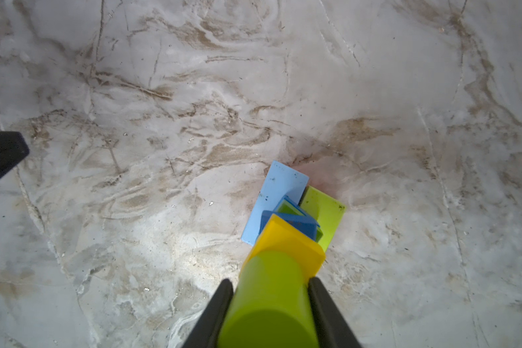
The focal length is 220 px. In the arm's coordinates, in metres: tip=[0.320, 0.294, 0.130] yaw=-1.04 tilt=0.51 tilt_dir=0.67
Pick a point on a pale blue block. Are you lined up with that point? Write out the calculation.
Pale blue block: at (285, 182)
Where the gripper would land: (268, 290)
Offset right in the image ≈ 0.007 m
Offset up in the image ≈ 0.040 m
Image right, in the arm's axes = (cos(yaw), sin(yaw)) = (cos(-1.04), sin(-1.04)) = (0.506, -0.862)
Image up, in the arm's axes = (-sin(yaw), cos(yaw)) = (0.862, 0.506)
Move = offset right * image right + offset up * image up = 0.007 * (0.506, -0.862) + 0.040 * (0.862, 0.506) = (0.038, 0.014) m
New position = tip + move = (0.320, 0.294) + (0.038, 0.014) = (0.358, 0.308) m
Length of the move = sqrt(0.038^2 + 0.014^2) = 0.040 m
Lined up (within 0.02 m)? 0.040 >= 0.02, so no
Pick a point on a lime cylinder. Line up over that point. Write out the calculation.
Lime cylinder: at (274, 312)
Where the gripper would land: (268, 290)
Offset right in the image ≈ 0.005 m
Offset up in the image ≈ 0.010 m, ignoring height (the point only appears below the landing spot because of the viewpoint)
Image right, in the arm's axes = (cos(yaw), sin(yaw)) = (cos(-1.04), sin(-1.04)) = (0.506, -0.862)
Image up, in the arm's axes = (-sin(yaw), cos(yaw)) = (0.862, 0.506)
Move = offset right * image right + offset up * image up = 0.005 * (0.506, -0.862) + 0.010 * (0.862, 0.506) = (0.011, 0.001) m
New position = tip + move = (0.320, 0.294) + (0.011, 0.001) = (0.331, 0.295) m
Length of the move = sqrt(0.011^2 + 0.001^2) = 0.011 m
Already lined up (within 0.02 m)? 0.011 < 0.02, so yes
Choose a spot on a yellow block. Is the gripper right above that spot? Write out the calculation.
Yellow block: at (280, 237)
Where the gripper would land: (268, 290)
Offset right in the image ≈ 0.005 m
Offset up in the image ≈ 0.019 m
Image right, in the arm's axes = (cos(yaw), sin(yaw)) = (cos(-1.04), sin(-1.04)) = (0.506, -0.862)
Image up, in the arm's axes = (-sin(yaw), cos(yaw)) = (0.862, 0.506)
Move = offset right * image right + offset up * image up = 0.005 * (0.506, -0.862) + 0.019 * (0.862, 0.506) = (0.019, 0.005) m
New position = tip + move = (0.320, 0.294) + (0.019, 0.005) = (0.339, 0.299) m
Length of the move = sqrt(0.019^2 + 0.005^2) = 0.01965 m
Lined up (within 0.02 m)? 0.01965 < 0.02, so yes
